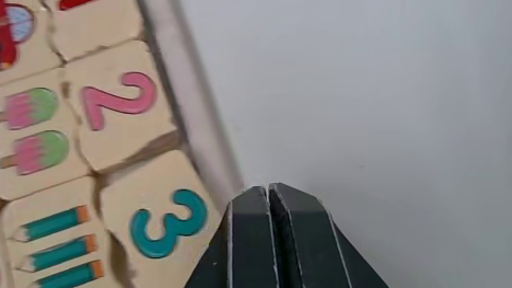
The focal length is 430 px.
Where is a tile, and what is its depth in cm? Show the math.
Pixel: (57, 241)
Edges: (11, 266), (108, 240)
Span in the image = √((108 - 11)² + (266 - 240)²) = 100 px
Real span ≈ 2.9 cm
Depth = focal length · real span / span in the image = 430 · 2.9 / 100 = 12.5 cm
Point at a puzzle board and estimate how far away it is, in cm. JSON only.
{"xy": [57, 175], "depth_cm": 12.5}
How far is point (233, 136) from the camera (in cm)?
13.1
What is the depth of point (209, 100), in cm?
13.3
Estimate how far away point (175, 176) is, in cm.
12.5
